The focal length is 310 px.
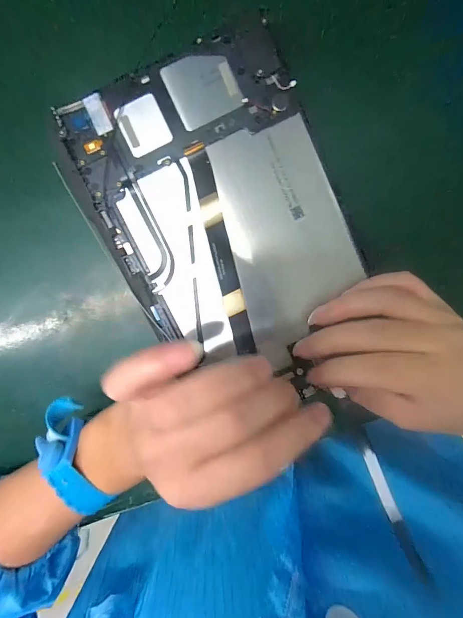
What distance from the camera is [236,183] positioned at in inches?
8.29

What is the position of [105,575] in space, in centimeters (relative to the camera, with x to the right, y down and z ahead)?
(-9.3, 19.6, 23.0)

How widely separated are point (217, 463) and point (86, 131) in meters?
0.21

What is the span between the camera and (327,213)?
213mm

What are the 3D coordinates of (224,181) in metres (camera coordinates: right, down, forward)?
(-0.005, -0.085, 0.208)

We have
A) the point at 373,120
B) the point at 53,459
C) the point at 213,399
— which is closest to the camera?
the point at 213,399

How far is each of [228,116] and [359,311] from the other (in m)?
0.15

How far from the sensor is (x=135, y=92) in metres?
0.20

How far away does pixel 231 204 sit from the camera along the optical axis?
211 millimetres

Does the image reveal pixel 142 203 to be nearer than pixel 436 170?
Yes

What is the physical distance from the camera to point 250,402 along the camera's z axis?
0.13 metres

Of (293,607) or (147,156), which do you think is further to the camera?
(147,156)

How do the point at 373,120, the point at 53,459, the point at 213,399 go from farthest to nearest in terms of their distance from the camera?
1. the point at 373,120
2. the point at 53,459
3. the point at 213,399

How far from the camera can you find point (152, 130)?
202 mm

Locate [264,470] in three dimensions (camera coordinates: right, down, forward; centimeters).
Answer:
(1.4, 6.8, 13.2)

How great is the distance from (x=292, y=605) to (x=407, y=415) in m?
0.12

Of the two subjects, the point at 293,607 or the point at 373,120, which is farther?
the point at 373,120

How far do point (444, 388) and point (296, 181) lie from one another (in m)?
0.15

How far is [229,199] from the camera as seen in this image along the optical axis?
210 mm

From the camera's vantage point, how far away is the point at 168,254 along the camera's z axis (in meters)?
0.21

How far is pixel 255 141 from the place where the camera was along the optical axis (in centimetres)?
20.6

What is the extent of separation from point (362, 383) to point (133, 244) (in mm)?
168

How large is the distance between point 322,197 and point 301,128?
0.05m
